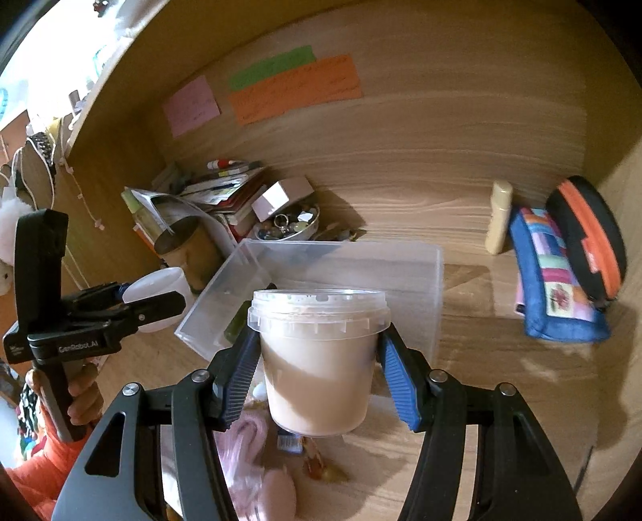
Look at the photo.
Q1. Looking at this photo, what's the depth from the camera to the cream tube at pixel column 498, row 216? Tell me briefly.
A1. About 9.5 inches.

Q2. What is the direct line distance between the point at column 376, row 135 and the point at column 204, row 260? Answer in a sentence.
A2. It's about 12.4 inches.

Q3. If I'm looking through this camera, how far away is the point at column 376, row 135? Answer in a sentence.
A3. It's about 11.5 inches away.

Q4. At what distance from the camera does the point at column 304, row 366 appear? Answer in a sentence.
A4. That's 3.7 inches.

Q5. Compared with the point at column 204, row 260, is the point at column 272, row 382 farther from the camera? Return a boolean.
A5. false

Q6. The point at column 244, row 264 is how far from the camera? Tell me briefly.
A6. Maybe 13.2 inches.

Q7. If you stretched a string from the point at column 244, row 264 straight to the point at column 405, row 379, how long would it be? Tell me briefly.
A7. Around 11.6 inches.

